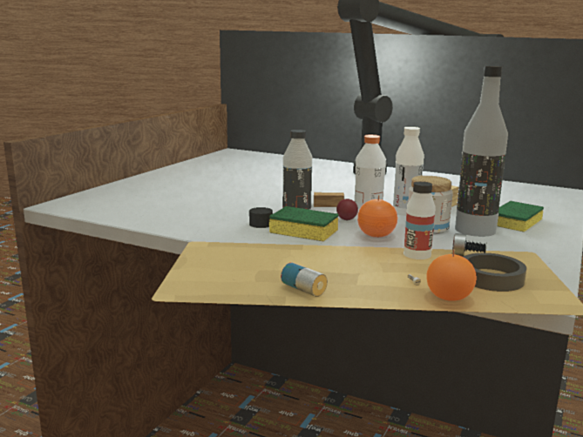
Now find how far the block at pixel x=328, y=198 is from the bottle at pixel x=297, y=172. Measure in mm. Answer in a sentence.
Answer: The vector from the bottle at pixel x=297, y=172 to the block at pixel x=328, y=198 has a length of 129 mm.
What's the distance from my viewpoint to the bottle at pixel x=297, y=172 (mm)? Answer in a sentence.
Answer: The distance between the camera and the bottle at pixel x=297, y=172 comes out to 1158 mm.
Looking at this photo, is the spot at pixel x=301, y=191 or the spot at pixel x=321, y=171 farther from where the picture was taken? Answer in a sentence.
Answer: Between the spot at pixel x=301, y=191 and the spot at pixel x=321, y=171, the one lying at greater depth is the spot at pixel x=321, y=171.
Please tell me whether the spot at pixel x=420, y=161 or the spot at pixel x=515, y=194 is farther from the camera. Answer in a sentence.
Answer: Between the spot at pixel x=420, y=161 and the spot at pixel x=515, y=194, the more distant from the lens is the spot at pixel x=515, y=194.
